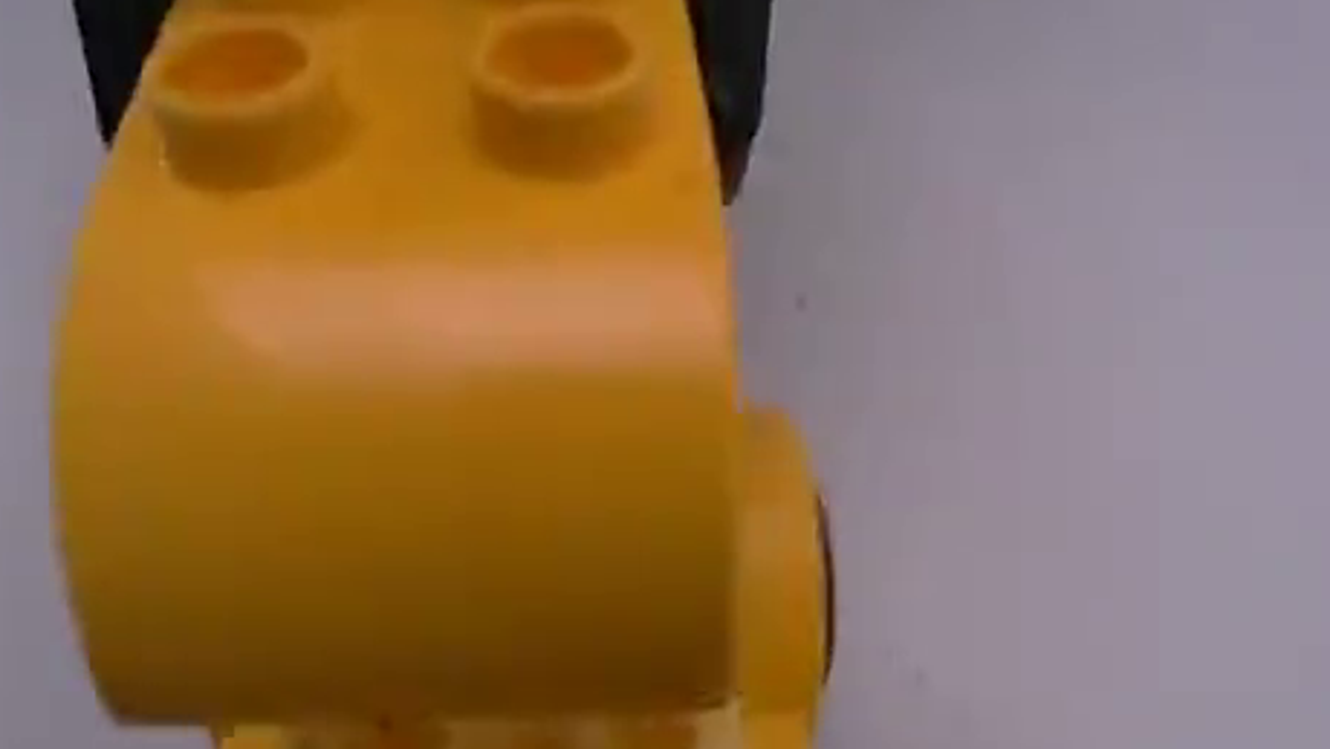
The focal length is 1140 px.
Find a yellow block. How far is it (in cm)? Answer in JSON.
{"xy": [400, 414], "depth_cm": 5.1}
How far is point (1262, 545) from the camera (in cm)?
13.9
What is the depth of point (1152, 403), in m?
0.156
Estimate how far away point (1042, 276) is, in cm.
17.4
